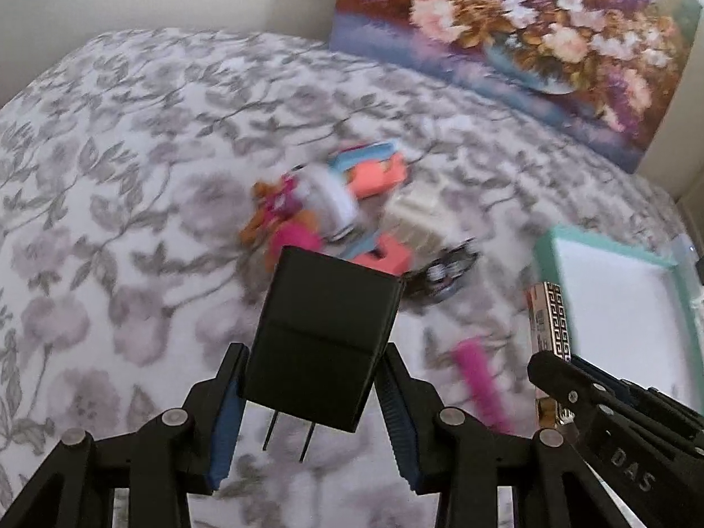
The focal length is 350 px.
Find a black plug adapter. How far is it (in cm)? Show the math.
Location: (325, 341)
Opposite edges: (295, 416), (346, 261)
Size in the image = √((346 − 295)² + (416 − 261)²) = 163 px
Actual size ≈ 4.9 cm
Distance = focal length × actual size ÷ size in the image = 350 × 4.9 ÷ 163 = 10.5 cm
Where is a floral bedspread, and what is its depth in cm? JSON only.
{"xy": [46, 237], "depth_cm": 24.7}
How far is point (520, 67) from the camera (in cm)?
38.2
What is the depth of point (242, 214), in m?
0.274
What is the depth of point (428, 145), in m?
0.346
